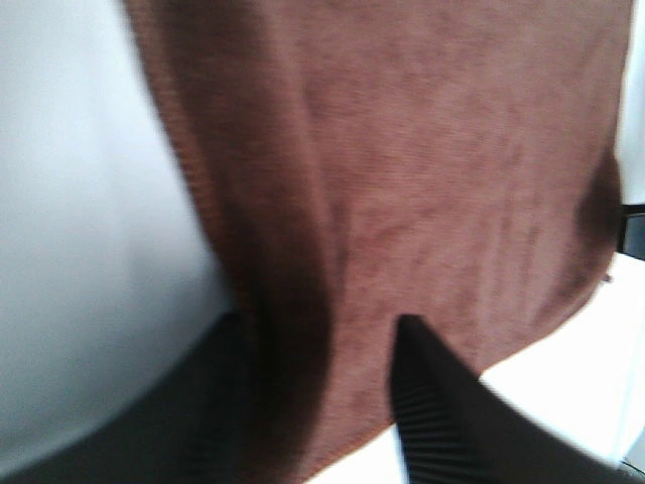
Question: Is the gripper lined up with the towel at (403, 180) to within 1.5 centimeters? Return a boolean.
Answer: False

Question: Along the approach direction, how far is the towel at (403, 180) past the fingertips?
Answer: 5.9 centimeters.

